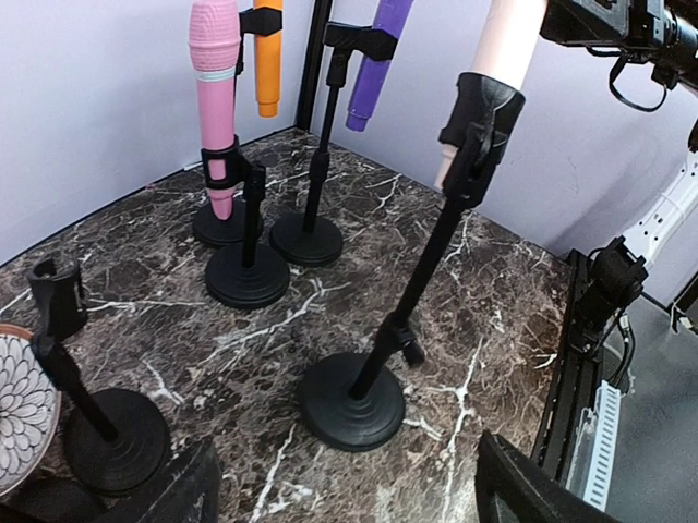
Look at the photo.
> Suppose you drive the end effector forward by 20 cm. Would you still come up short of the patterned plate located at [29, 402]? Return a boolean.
False
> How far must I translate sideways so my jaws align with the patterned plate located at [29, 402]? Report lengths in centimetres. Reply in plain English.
The off-center distance of the patterned plate located at [29, 402] from the gripper centerline is 32.5 cm left.
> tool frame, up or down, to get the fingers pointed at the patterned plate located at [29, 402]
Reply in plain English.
For pointing at the patterned plate located at [29, 402], the required vertical shift in the gripper's frame is down.
